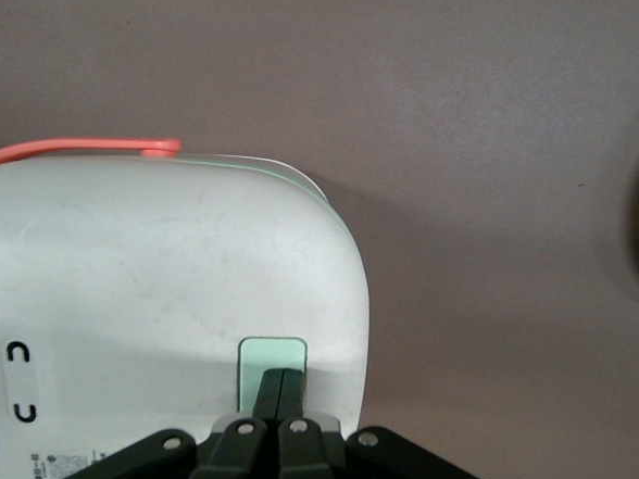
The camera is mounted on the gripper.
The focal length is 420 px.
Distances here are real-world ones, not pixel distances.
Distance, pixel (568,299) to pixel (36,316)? The distance of pixel (568,299) from pixel (36,316) is about 37.2 cm.
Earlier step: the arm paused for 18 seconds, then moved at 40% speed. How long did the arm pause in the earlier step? 18 seconds
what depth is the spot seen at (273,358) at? From the lens, the spot seen at (273,358) is about 15.3 cm away.
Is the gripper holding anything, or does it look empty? Its fingers look closed together with nothing visible between them, in front of the pale green patch on the white object.
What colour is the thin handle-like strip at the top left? Coral red
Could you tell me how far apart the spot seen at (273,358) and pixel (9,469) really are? The 3D distance between the spot seen at (273,358) and pixel (9,469) comes to 11.4 cm.
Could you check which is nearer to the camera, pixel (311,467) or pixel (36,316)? Out of pixel (311,467) and pixel (36,316), closest to the camera is pixel (311,467).
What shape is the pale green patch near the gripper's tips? A rectangle with rounded corners
